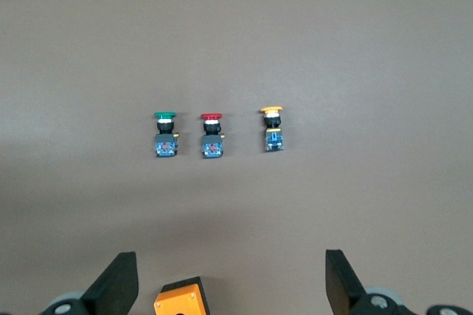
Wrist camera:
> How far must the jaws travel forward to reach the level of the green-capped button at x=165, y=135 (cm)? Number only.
39.7
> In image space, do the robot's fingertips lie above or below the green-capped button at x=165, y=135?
below
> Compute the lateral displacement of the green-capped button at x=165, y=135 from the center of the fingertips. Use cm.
13.6 left
